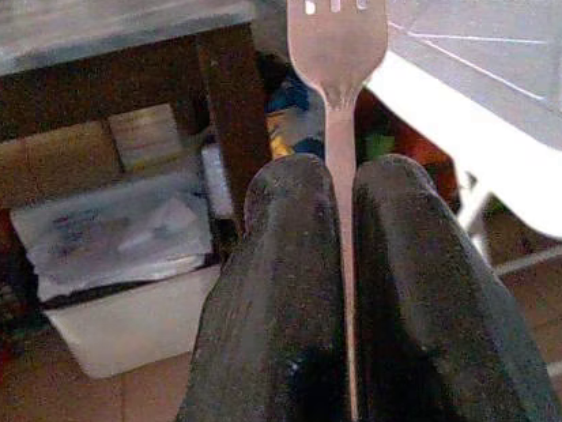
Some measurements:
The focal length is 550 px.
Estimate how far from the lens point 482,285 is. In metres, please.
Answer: 0.065
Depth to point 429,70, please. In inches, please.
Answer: 13.6
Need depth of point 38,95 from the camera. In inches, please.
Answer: 22.3
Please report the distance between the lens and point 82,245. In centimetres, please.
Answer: 104.9
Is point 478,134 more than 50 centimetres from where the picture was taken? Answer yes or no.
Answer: no
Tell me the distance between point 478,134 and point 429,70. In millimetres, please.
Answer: 85
